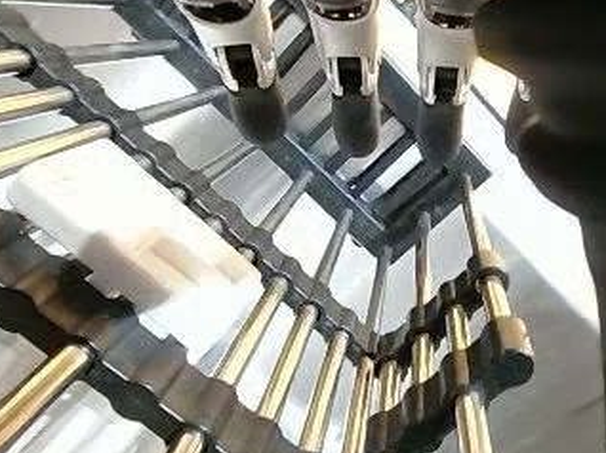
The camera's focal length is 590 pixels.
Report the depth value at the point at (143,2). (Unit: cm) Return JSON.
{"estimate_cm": 35.5}
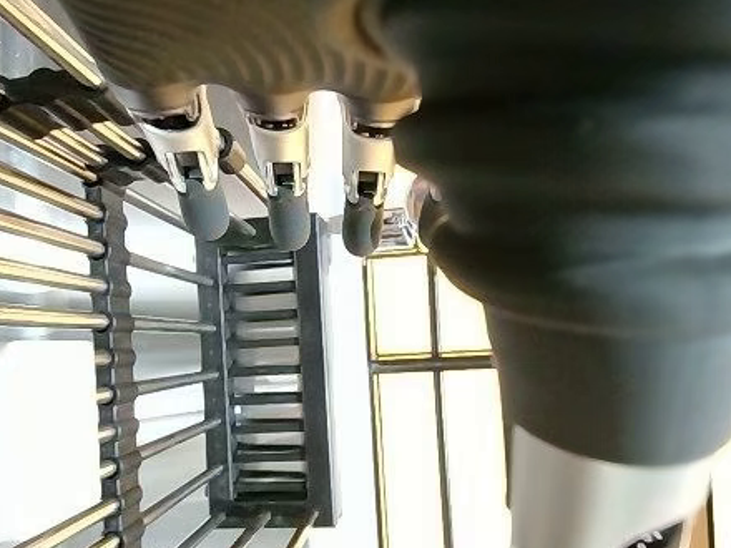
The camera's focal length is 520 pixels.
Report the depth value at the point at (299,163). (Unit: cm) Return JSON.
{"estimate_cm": 15.9}
